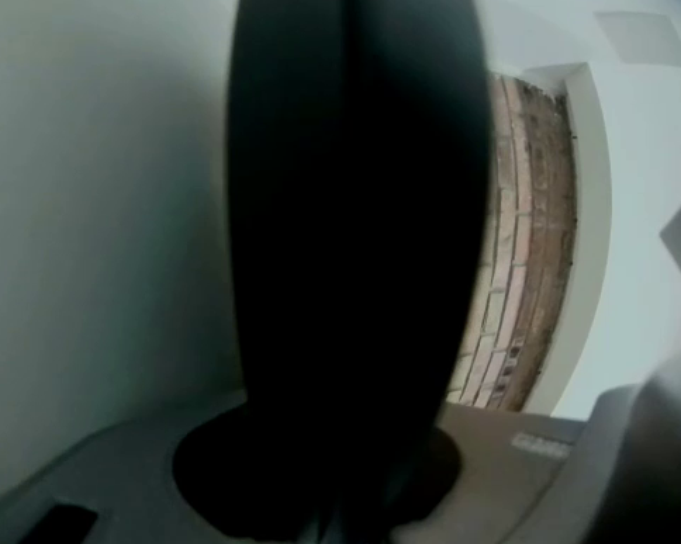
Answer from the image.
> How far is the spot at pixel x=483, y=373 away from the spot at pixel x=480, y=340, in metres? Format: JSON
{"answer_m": 0.128}
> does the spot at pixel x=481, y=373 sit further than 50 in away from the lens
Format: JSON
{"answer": false}
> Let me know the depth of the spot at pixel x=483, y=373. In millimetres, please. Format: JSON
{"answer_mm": 573}
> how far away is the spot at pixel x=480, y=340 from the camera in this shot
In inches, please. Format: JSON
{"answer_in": 21.5}
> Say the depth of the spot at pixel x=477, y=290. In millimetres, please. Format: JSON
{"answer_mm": 513}
